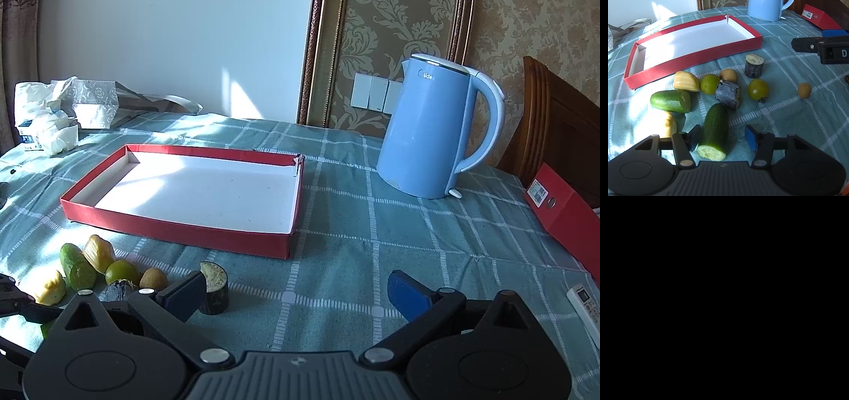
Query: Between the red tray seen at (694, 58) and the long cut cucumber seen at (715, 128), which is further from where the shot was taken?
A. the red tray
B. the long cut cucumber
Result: A
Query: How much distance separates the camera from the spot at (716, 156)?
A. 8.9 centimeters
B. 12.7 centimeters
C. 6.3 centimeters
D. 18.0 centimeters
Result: B
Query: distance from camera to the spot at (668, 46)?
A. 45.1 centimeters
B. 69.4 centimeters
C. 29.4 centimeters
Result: C
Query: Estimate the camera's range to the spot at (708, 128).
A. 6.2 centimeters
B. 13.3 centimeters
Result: B
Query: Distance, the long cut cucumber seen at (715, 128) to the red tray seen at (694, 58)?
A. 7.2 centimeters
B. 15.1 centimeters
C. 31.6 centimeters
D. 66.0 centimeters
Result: B
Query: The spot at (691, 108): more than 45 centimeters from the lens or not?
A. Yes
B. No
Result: B
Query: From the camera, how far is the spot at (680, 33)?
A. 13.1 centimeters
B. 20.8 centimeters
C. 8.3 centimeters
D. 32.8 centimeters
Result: D
